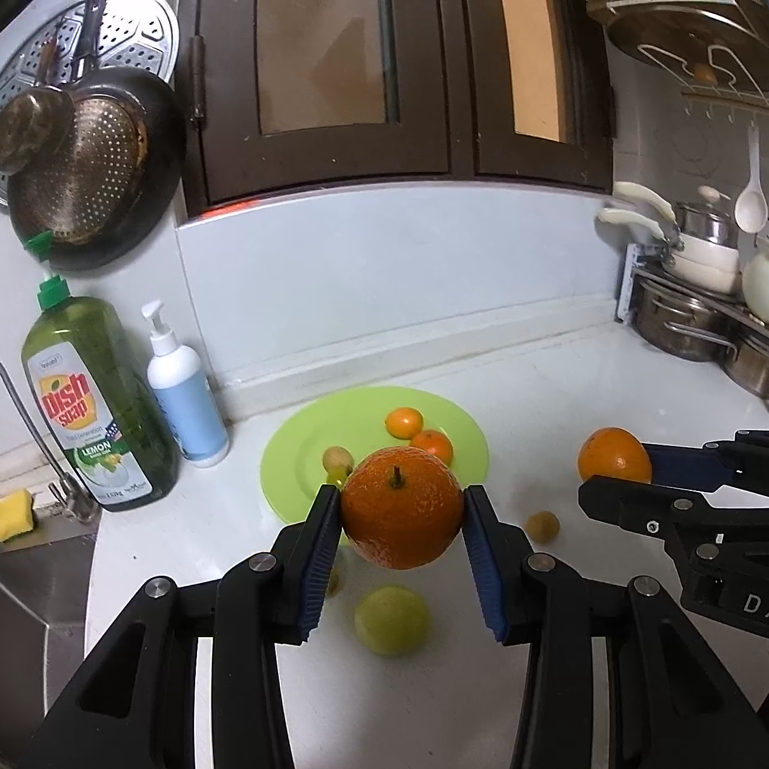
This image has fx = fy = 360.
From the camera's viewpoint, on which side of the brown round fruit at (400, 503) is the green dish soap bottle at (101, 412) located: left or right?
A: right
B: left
B

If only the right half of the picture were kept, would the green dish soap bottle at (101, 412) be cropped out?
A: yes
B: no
A

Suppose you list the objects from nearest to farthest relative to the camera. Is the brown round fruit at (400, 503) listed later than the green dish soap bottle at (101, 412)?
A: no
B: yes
A

